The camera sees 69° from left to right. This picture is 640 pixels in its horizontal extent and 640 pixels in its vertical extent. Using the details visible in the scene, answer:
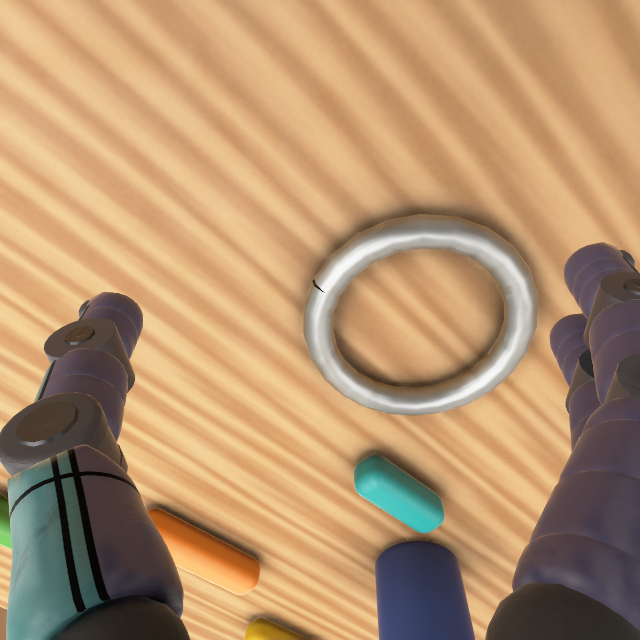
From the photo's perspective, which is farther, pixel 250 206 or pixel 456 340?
pixel 456 340

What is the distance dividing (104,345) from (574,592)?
74 mm

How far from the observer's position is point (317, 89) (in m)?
0.167

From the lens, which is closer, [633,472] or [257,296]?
[633,472]

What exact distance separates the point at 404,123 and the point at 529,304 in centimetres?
8.9

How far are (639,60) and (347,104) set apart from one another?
9.9 cm

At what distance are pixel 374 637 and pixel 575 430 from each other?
0.383 meters

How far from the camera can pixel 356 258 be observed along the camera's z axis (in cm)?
18.6

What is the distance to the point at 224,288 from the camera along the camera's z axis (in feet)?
0.693

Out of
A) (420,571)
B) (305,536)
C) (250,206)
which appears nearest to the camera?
(250,206)

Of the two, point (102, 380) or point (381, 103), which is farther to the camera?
point (381, 103)

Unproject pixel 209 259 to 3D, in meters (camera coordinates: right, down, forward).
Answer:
(-0.048, -0.026, 0.204)

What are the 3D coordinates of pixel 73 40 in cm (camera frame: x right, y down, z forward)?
(-8.6, -9.7, 16.2)

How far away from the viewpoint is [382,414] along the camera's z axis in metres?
0.248

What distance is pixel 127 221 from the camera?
19.6 cm

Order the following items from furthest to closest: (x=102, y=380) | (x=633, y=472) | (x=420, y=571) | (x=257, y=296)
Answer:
(x=420, y=571)
(x=257, y=296)
(x=102, y=380)
(x=633, y=472)

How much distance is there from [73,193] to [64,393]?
0.494ft

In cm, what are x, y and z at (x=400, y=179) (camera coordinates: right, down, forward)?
(3.1, -5.5, 18.2)

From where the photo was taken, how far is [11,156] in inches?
7.24

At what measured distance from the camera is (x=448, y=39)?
15.7 cm

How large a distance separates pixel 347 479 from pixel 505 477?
91 mm

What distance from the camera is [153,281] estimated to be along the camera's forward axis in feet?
0.692

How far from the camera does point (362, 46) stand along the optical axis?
0.159m
